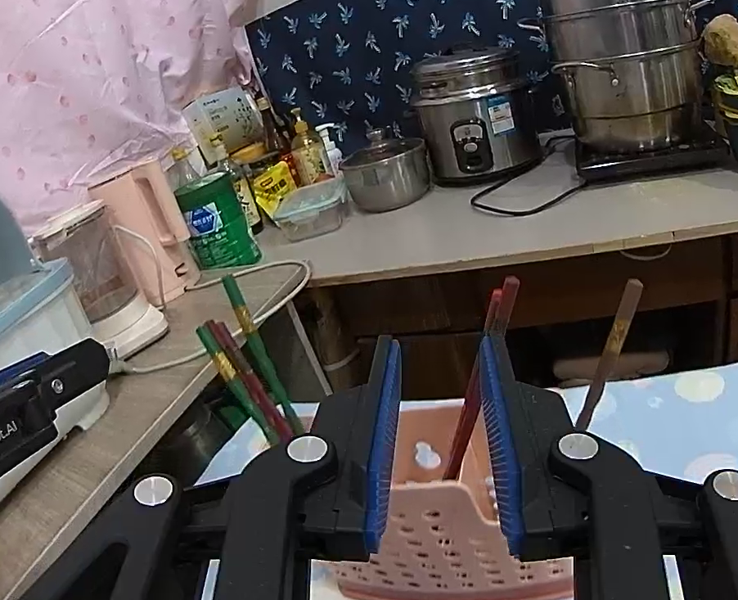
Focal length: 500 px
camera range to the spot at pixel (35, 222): 74.1 centimetres
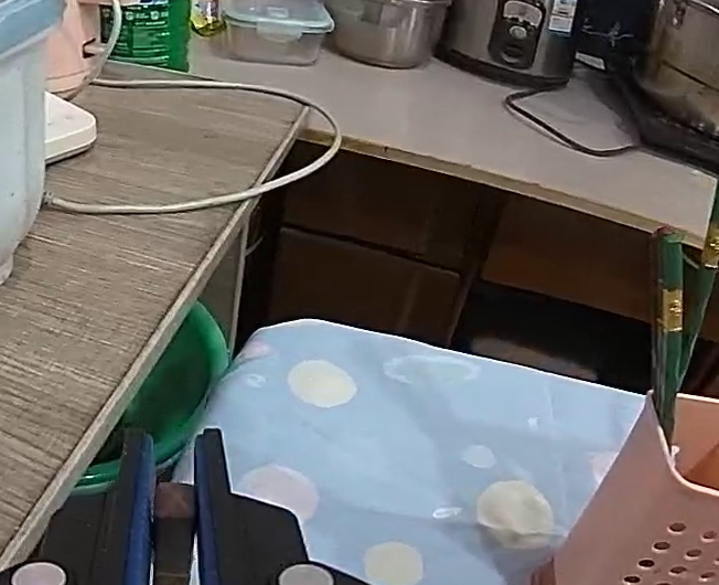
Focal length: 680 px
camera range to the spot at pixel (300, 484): 39.2 centimetres
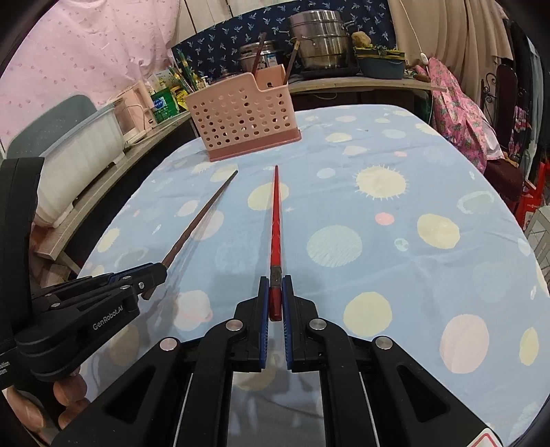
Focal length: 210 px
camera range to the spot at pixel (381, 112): 39.8 centimetres
